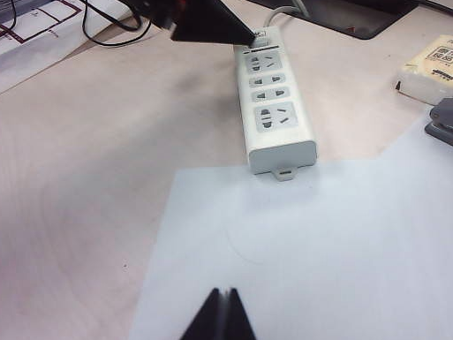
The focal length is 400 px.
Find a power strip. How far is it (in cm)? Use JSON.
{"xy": [278, 134], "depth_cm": 32.1}
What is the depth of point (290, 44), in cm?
48.8
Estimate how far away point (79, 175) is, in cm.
36.9
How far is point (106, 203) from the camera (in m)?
0.339
